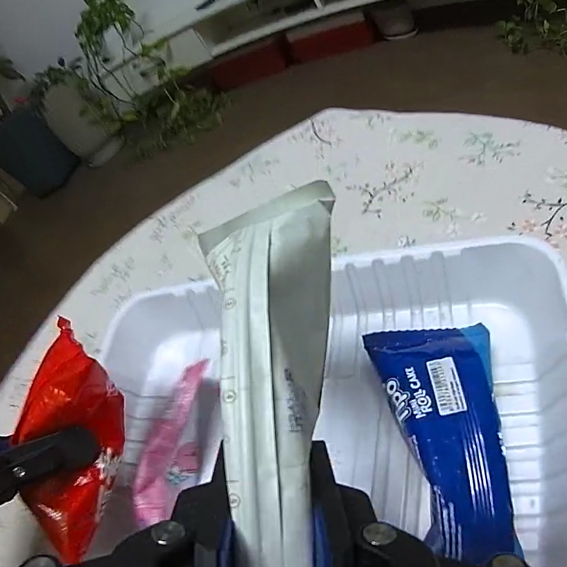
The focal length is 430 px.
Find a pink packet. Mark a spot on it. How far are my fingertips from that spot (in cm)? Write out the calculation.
Where the fingertips would meet: at (274, 463), depth ≈ 12.9 cm
Pink packet: at (168, 466), depth ≈ 21.0 cm
Forward = object depth − fingertip depth = 21.0 − 12.9 = 8.1 cm
Right of the fingertips ≈ -5.5 cm
Down from the fingertips ≈ 2.6 cm
Total distance = √(forward² + right² + down²) = √(8.1² + (-5.5)² + 2.6²) = 10.1 cm
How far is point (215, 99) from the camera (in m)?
1.643
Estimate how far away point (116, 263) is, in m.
0.385
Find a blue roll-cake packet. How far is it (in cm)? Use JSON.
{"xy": [434, 373], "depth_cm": 16.1}
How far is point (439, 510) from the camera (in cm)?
13.6
